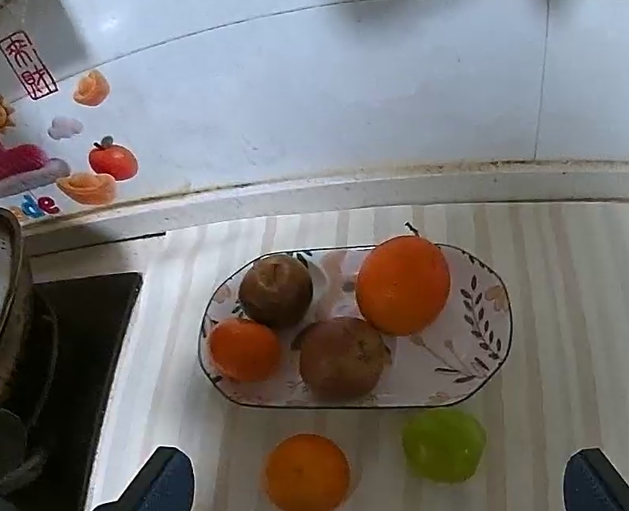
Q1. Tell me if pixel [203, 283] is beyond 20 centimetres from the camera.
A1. yes

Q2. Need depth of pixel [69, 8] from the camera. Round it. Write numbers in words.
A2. thirty-seven centimetres

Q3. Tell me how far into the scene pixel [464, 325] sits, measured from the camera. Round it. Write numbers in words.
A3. forty-one centimetres

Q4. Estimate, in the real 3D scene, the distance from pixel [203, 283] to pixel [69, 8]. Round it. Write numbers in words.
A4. thirty-two centimetres

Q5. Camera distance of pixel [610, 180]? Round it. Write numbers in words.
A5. forty-five centimetres

